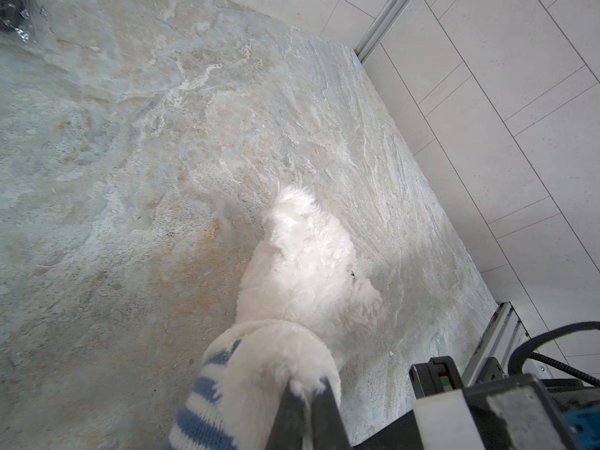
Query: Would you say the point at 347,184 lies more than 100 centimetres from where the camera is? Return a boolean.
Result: false
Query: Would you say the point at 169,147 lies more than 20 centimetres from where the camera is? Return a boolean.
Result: true
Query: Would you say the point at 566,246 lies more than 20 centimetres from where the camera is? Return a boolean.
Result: true
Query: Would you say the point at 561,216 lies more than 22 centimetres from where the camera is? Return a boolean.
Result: true
